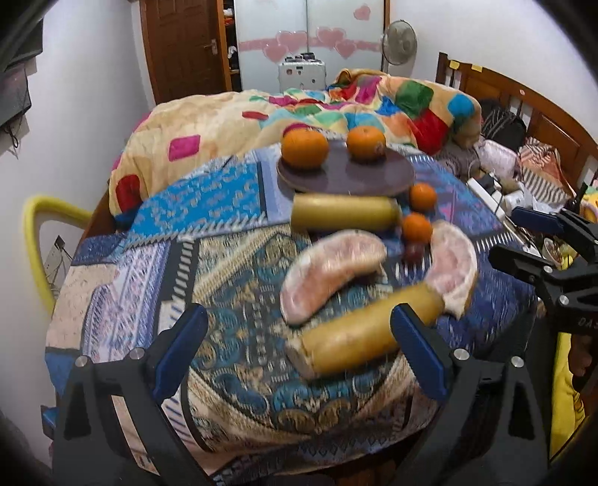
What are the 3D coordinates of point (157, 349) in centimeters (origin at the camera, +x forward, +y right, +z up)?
(6.4, -5.1, -3.9)

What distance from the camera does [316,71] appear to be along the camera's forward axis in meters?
1.375

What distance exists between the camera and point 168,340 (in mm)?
71

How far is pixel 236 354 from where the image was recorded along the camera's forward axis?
150mm

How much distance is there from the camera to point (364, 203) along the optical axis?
21.5 cm

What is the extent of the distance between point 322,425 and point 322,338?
0.068 m

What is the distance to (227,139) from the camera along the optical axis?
1.708 ft

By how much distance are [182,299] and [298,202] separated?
0.144 metres

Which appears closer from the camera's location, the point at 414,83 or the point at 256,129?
the point at 256,129

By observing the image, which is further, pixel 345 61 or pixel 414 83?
pixel 345 61

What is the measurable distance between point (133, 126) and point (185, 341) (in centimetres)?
246.1

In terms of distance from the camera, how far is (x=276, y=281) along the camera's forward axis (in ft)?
0.650

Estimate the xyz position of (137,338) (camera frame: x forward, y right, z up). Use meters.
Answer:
(0.154, -0.145, -0.087)

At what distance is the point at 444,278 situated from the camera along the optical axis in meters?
0.167

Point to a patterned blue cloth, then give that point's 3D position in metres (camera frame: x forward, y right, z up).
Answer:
(209, 209), at (0.278, -0.116, 0.040)

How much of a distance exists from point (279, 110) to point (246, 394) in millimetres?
655

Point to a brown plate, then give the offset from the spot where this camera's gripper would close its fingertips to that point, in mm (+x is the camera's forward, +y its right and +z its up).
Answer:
(374, 176), offset (174, 105, 126)

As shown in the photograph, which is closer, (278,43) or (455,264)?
(455,264)

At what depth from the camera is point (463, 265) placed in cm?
16.7
